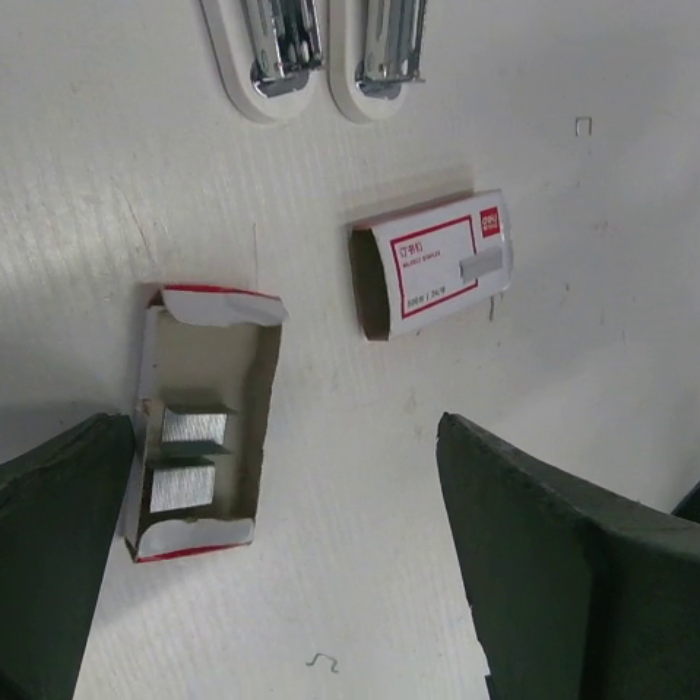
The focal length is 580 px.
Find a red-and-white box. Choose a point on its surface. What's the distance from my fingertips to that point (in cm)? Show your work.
Where the fingertips would meet: at (280, 424), depth: about 14.9 cm
Red-and-white box: at (427, 260), depth: about 19.2 cm
Forward = object depth - fingertip depth = 19.2 - 14.9 = 4.3 cm
Right of the fingertips: about 4.9 cm
Down from the fingertips: about -5.0 cm
Total distance = sqrt(forward^2 + right^2 + down^2) = sqrt(4.3^2 + 4.9^2 + (-5.0)^2) = 8.2 cm
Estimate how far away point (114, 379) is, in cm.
15.1
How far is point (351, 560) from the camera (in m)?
0.22
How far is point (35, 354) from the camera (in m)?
0.14
